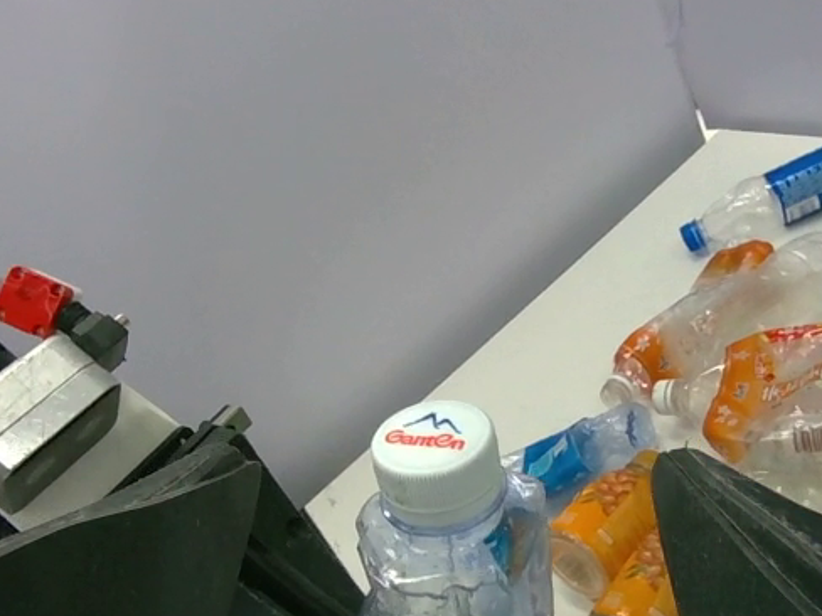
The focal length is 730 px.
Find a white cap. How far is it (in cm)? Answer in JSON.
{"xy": [438, 472], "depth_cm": 17.0}
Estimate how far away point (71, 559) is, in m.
0.09
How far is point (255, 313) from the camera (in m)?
0.75
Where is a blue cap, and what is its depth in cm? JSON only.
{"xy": [693, 233], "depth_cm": 76.1}
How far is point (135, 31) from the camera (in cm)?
61.9
